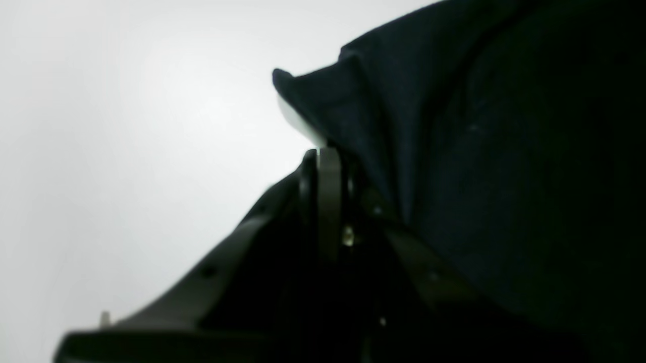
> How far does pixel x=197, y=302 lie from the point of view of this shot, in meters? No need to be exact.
approximately 0.05 meters
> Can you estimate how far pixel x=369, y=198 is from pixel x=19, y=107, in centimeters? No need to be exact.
approximately 18 centimeters
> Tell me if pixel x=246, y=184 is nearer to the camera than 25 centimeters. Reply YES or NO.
YES
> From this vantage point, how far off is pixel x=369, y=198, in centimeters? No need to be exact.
approximately 9 centimeters
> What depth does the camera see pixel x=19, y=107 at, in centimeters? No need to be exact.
approximately 14 centimeters
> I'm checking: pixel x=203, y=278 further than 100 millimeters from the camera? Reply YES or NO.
NO
